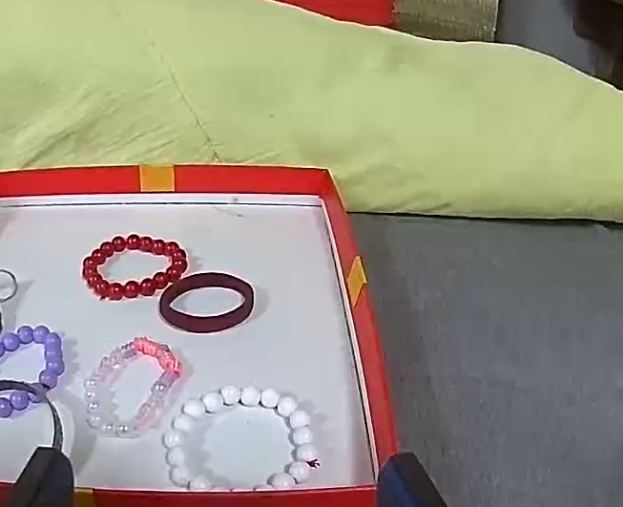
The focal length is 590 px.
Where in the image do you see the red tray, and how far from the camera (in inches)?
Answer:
(x=363, y=356), 12 in
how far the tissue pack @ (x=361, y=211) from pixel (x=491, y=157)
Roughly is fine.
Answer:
I can't tell, because I don't see any tissue pack.
